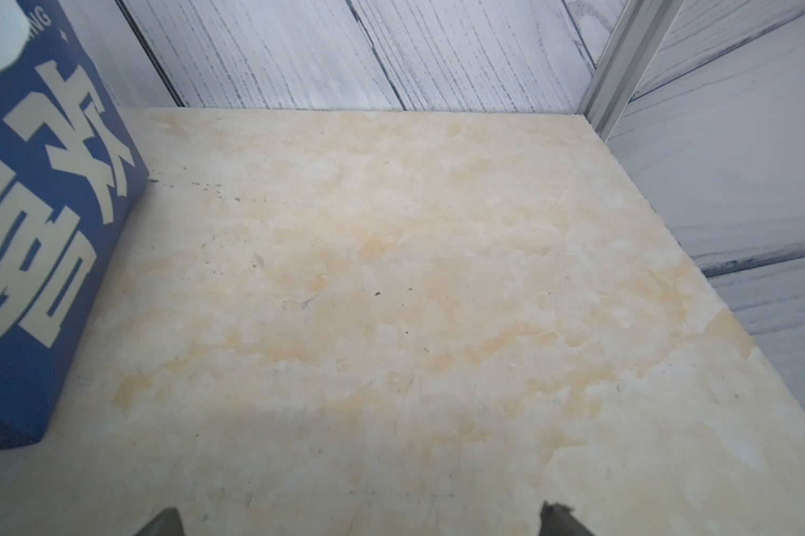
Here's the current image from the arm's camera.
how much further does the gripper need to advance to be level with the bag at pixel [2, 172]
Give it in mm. 90
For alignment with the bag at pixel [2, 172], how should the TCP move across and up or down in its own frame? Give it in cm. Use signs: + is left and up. (14.9, 6.9)
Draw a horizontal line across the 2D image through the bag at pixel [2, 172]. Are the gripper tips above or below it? below
